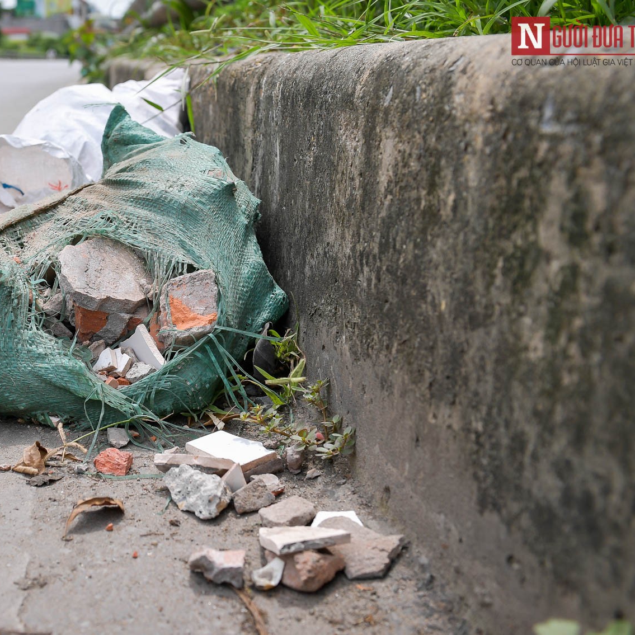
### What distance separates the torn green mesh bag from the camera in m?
1.3 metres.

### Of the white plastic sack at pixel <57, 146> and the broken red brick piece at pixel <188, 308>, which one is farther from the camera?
The white plastic sack.

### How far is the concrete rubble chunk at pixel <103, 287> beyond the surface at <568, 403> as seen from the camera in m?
0.5 metres.

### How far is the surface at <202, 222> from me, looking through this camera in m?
1.4 metres.

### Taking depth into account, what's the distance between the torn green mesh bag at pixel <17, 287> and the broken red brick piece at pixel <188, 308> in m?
0.2 metres.

